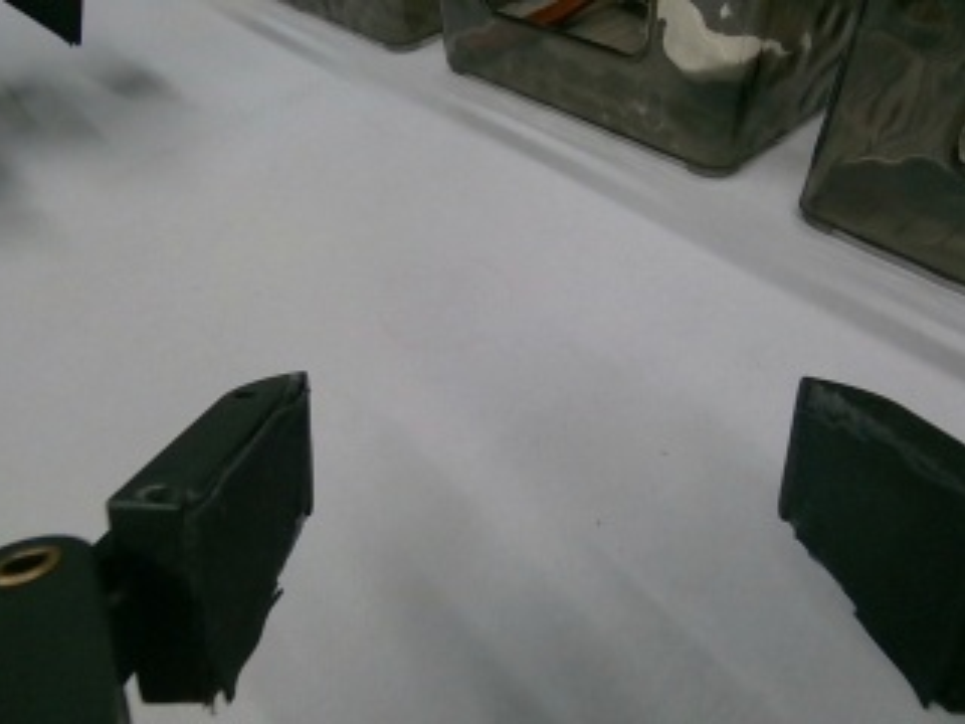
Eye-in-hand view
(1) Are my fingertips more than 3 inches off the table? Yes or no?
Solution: No
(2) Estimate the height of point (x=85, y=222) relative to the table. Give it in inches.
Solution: It's 0 inches up.
